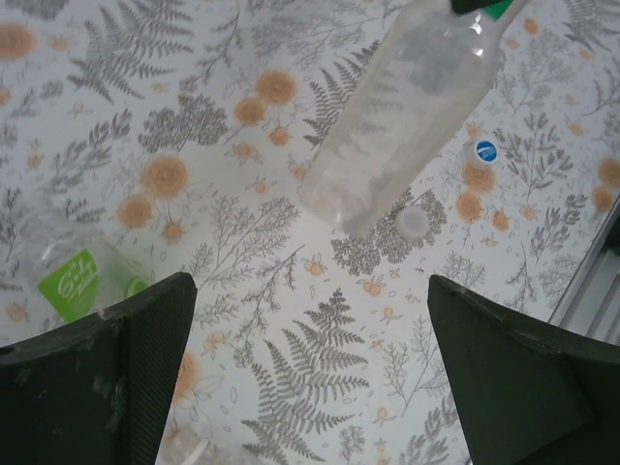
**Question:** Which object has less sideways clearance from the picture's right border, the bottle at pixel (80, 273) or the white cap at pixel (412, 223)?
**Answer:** the white cap

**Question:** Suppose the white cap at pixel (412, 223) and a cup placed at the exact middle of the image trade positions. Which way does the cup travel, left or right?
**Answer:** right

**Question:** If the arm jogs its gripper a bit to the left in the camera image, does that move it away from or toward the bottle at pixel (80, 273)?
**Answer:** toward

